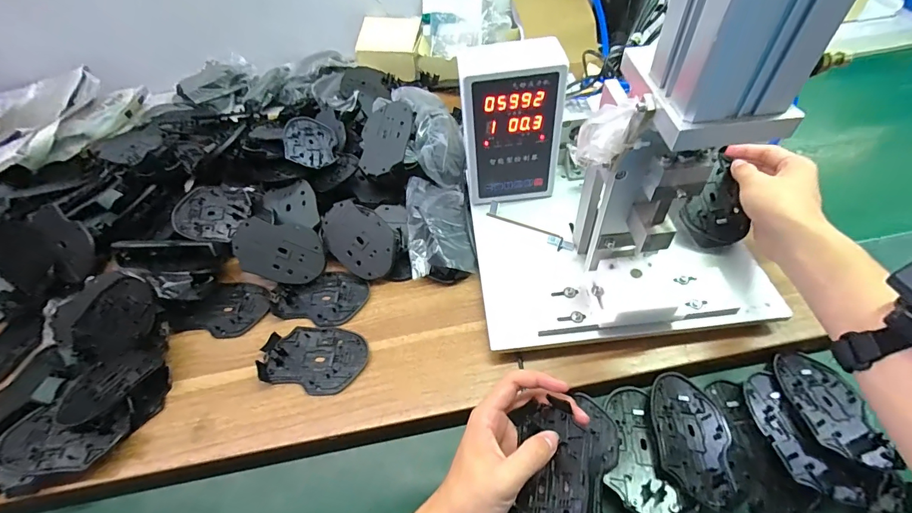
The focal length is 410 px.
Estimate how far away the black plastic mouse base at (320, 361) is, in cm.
44.8
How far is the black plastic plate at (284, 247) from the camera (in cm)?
50.2
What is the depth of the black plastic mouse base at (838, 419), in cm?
38.8
